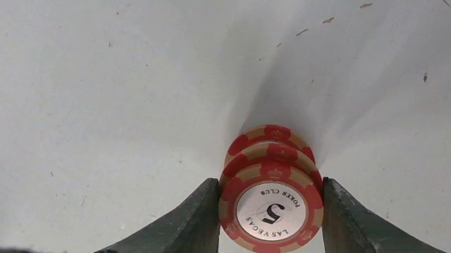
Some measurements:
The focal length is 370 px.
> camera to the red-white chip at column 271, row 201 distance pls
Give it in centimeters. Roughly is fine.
Approximately 13 centimeters.
